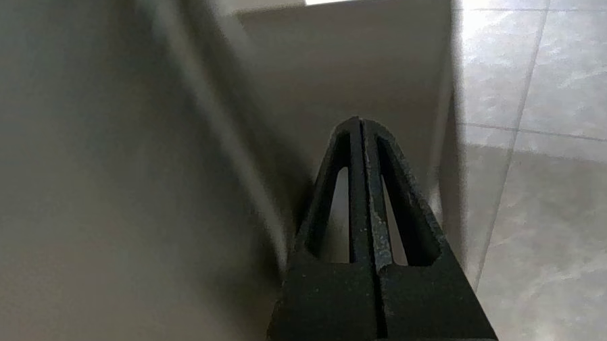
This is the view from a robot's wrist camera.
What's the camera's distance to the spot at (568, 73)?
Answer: 1.150 m
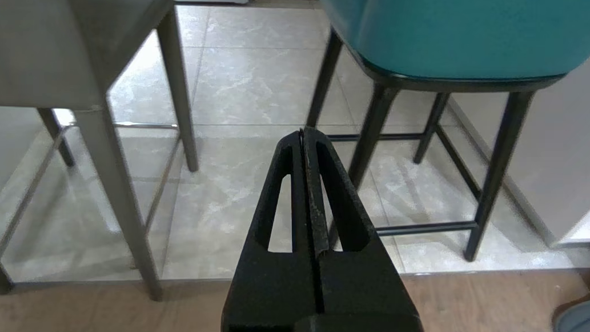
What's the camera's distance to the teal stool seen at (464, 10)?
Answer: 0.489 m
